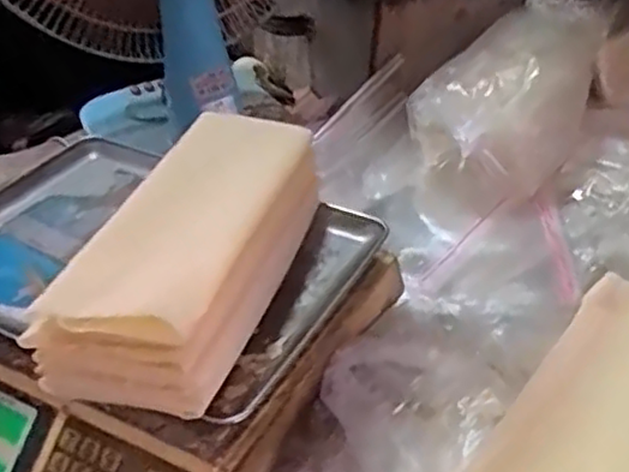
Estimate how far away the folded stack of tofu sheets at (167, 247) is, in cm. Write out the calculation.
Edge pixels: (260, 118), (90, 401)
True size ≈ 24.4 cm
Apparent size = √((260 - 90)² + (401 - 118)²) = 330 px
Focal length ≈ 740 px
Depth = focal length · true size / apparent size = 740 · 24.4 / 330 = 54.7 cm
